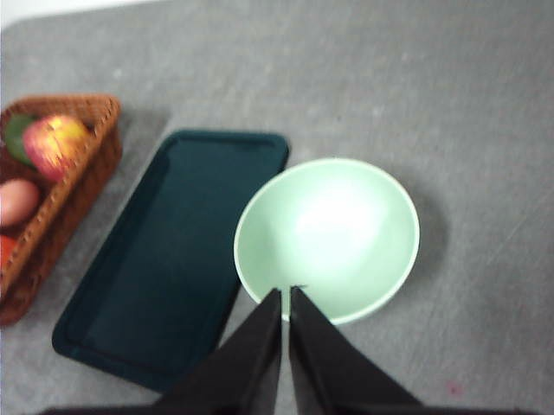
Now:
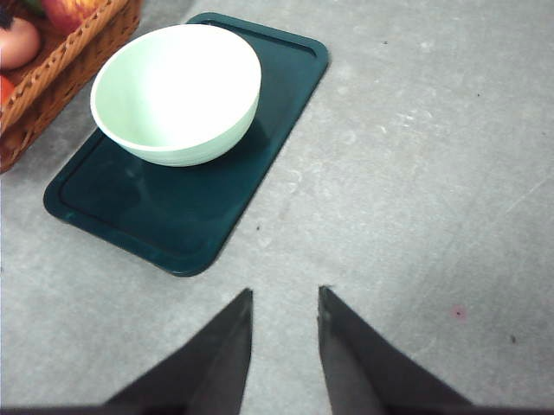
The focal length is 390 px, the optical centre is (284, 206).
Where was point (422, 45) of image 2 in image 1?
[374, 112]
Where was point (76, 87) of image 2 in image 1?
[72, 226]
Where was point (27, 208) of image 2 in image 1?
[41, 351]
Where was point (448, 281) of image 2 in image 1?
[437, 355]
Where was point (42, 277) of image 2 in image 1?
out of view
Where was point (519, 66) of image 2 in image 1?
[472, 109]
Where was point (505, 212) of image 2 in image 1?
[483, 266]
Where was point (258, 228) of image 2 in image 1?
hidden
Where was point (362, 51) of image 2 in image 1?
[318, 131]
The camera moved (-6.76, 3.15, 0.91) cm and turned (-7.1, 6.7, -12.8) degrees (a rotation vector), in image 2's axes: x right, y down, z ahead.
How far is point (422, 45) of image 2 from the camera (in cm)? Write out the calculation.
Same point in image 1: (374, 112)
Lens distortion: small
Corrected for the turn = (374, 112) rotated by (7.1, -6.7, 12.8) degrees = (354, 80)
Parallax in x = 354 - 422 = -68 px
Pixels from centre = 354 - 284 = 70 px
Depth = (focal length × move right - pixels from centre × move ahead) / parallax = (390 × (-6.76) - 70 × 0.91) / (-68) = (-2636.4 - 63.7) / (-68) = -2700.1 / (-68) = 39.7 cm
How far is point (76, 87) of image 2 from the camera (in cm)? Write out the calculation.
Same point in image 1: (72, 226)
Lens distortion: small
Corrected for the turn = (72, 226) rotated by (7.1, -6.7, 12.8) degrees = (13, 121)
Parallax in x = 13 - 76 = -63 px
Pixels from centre = 13 - 284 = -271 px
Depth = (focal length × move right - pixels from centre × move ahead) / parallax = (390 × (-6.76) - (-271) × 0.91) / (-63) = (-2636.4 - (-246.61)) / (-63) = -2389.79 / (-63) = 37.9 cm
